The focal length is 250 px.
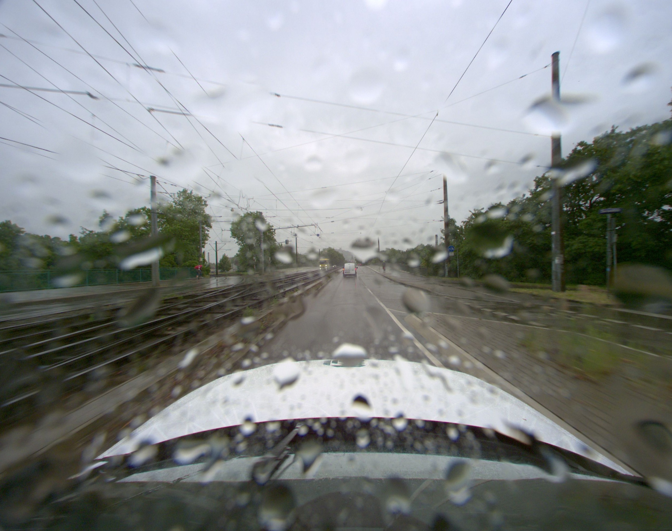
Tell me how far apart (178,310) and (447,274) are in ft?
79.7

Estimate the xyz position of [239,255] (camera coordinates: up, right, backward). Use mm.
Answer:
(2109, -25494, -63644)

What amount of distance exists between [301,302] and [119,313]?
248 inches

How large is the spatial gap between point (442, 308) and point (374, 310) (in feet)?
7.72

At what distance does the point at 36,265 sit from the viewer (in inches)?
2030

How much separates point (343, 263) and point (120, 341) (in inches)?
1042

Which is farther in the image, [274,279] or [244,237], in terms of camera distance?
[244,237]

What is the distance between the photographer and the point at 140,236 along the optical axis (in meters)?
24.1

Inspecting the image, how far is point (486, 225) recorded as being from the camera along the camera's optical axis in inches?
789

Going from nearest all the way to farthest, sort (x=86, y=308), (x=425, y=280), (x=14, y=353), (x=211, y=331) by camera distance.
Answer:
(x=14, y=353) → (x=211, y=331) → (x=86, y=308) → (x=425, y=280)

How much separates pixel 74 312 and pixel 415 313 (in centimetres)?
1094

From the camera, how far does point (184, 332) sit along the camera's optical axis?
17.1ft

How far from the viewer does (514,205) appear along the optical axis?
75.8ft

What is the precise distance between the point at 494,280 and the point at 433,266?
25.8ft

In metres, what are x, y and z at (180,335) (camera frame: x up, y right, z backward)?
(-1.38, -3.15, -4.93)

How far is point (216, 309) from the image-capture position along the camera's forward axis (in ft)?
29.7

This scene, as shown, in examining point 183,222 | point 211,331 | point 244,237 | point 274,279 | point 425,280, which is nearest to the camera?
point 211,331

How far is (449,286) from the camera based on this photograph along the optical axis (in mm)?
15618

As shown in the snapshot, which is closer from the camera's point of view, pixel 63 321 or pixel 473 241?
pixel 63 321

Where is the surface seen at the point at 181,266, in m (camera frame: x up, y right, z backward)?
(-0.32, -21.18, -33.36)

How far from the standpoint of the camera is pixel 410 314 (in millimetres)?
7095

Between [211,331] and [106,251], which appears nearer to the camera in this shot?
[211,331]

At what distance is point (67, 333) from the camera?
5891mm
